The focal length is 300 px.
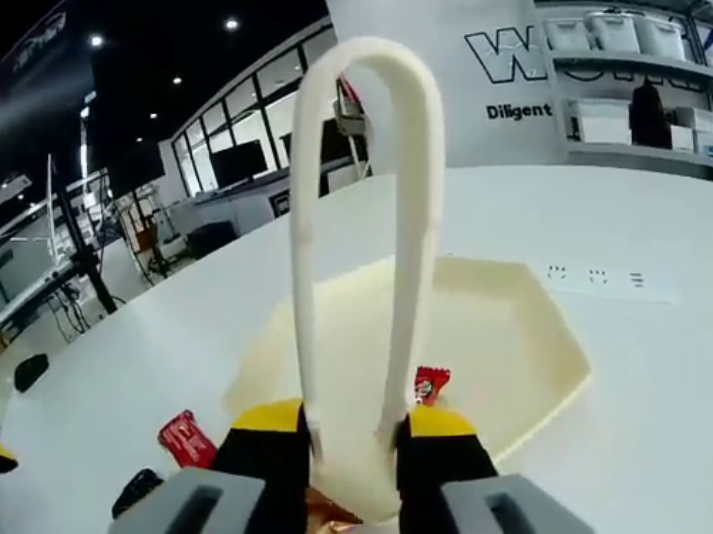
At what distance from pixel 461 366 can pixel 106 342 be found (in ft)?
1.535

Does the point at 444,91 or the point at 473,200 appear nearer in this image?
the point at 473,200

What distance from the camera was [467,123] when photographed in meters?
2.112

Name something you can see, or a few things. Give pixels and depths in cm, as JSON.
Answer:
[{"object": "red wrapper", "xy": [430, 382], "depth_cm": 14.4}]

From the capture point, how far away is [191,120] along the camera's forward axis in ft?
14.111

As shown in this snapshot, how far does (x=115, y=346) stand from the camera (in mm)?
302

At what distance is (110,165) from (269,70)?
2529 mm

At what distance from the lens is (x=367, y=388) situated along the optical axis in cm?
17.5

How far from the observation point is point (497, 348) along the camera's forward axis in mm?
171

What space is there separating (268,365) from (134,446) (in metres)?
0.136

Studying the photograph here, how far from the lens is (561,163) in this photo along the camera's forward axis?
1835 millimetres

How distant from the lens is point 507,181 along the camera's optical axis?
56.8cm

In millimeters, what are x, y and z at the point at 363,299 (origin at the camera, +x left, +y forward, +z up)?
(-6, 250, -27)

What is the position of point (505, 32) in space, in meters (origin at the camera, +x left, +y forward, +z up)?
(-1.151, 1.539, 1.784)

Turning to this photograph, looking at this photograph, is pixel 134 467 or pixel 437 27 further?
pixel 437 27

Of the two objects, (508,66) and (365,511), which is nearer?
(365,511)

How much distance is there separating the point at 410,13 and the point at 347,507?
279.7 centimetres

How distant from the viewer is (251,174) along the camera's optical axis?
260.0 centimetres
